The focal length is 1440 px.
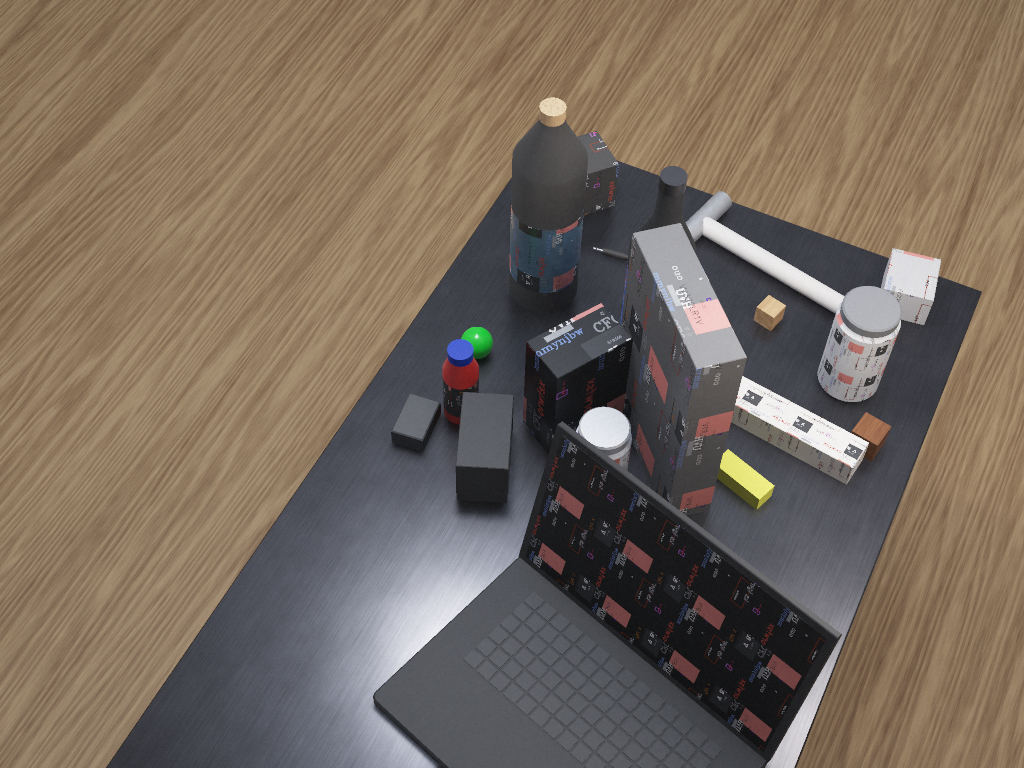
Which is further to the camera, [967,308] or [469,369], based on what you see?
[967,308]

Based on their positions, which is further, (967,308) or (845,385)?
(967,308)

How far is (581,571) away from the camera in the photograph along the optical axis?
1.547 meters

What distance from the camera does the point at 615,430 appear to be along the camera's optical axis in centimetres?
156.0

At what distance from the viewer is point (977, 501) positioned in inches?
98.03

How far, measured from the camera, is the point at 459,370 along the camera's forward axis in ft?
5.424

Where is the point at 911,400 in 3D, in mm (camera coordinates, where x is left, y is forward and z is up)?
(-488, 1764, -20)

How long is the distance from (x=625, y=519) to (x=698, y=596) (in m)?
0.105

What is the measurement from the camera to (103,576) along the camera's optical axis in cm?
237.4

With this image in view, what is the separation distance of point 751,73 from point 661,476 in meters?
1.716

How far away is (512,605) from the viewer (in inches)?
62.07

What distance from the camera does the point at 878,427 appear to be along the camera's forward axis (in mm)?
1698

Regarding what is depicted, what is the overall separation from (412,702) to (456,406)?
1.195 ft

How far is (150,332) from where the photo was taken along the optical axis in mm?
2674

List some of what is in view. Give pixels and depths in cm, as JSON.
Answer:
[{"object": "cube", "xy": [872, 434], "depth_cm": 169.2}, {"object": "block", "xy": [744, 480], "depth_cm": 166.4}]

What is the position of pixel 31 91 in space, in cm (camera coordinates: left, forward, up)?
(101.4, 304.7, 61.7)

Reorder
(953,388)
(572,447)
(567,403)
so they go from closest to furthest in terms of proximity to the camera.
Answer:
(572,447), (567,403), (953,388)

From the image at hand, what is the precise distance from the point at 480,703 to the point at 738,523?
0.371 m
